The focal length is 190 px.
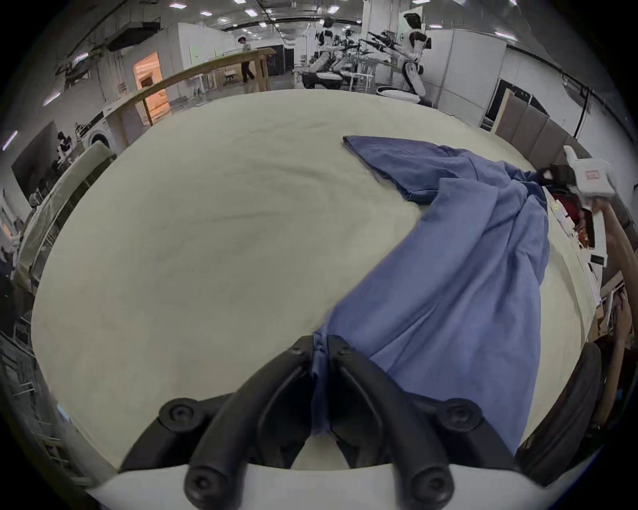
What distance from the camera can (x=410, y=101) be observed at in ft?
5.062

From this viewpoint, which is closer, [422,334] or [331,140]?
[422,334]

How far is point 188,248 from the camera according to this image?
153mm

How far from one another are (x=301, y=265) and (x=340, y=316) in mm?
51

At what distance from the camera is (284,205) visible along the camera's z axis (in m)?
0.183

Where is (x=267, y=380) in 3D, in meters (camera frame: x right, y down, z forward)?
(-0.021, 0.051, 0.065)

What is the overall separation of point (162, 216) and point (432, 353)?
306 mm

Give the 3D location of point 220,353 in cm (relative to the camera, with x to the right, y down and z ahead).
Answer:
(-6.7, 6.7, 10.7)

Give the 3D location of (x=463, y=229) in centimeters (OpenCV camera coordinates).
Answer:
(13.8, -2.5, 14.6)

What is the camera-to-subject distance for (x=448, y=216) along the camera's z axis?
0.155 meters

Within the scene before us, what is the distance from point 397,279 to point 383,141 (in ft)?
0.818

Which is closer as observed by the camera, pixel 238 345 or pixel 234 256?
pixel 238 345

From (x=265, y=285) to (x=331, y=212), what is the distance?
0.092 m

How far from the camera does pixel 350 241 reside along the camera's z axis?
6.31 inches

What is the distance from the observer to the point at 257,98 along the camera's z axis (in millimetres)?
531

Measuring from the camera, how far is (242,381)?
9.8cm

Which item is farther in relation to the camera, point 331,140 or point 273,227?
point 331,140

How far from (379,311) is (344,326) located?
0.025 m

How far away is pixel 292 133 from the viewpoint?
291 mm

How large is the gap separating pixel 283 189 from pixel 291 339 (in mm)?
153

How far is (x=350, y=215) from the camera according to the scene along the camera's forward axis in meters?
0.177

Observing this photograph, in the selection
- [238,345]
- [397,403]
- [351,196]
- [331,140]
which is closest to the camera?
[397,403]

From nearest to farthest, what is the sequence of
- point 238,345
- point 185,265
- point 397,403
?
point 397,403 → point 238,345 → point 185,265
